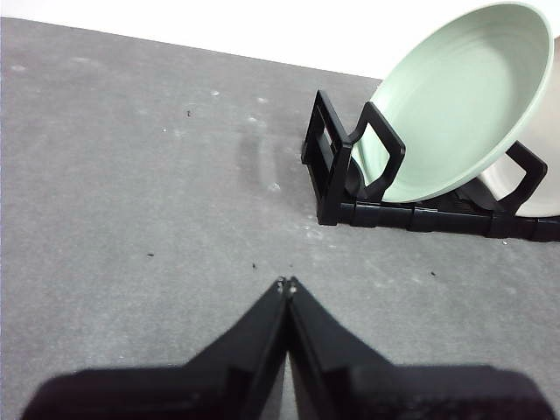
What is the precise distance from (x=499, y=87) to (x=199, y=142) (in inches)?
11.38

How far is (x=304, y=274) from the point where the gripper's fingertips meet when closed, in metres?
0.167

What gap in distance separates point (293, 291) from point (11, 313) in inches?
7.74

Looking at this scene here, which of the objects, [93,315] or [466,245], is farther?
[466,245]

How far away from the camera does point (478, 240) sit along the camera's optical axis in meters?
0.375

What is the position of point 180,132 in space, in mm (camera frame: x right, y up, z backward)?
(-116, 86, -436)

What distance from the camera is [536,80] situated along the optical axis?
296mm

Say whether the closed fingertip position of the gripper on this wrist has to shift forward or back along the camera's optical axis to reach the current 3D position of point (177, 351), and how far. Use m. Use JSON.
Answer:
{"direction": "forward", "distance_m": 0.096}

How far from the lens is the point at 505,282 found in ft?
1.078

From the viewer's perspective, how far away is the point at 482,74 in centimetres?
35.5

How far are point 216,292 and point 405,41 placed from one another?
2.112ft

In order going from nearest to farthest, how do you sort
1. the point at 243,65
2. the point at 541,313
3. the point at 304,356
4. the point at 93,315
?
1. the point at 304,356
2. the point at 93,315
3. the point at 541,313
4. the point at 243,65

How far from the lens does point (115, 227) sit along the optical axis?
11.73 inches

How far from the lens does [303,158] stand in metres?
0.434

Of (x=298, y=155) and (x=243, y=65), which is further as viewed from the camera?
(x=243, y=65)

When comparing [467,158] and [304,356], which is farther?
[467,158]

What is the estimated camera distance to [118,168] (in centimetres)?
36.0

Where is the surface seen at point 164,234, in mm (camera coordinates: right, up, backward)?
(-92, -18, -302)

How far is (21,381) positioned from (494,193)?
0.410 meters

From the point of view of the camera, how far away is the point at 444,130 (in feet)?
1.186

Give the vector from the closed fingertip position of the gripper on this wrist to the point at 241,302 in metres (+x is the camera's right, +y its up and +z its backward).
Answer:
(-0.030, -0.034, -0.132)

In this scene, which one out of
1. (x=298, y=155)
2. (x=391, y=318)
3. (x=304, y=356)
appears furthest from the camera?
(x=298, y=155)

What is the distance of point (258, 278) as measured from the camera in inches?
11.19

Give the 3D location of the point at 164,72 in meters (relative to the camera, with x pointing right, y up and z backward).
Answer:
(-0.175, 0.199, -0.574)

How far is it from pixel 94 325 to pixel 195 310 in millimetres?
58

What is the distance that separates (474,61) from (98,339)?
14.89 inches

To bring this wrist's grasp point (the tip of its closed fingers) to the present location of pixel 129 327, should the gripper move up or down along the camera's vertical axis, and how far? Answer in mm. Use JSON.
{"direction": "down", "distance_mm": 42}
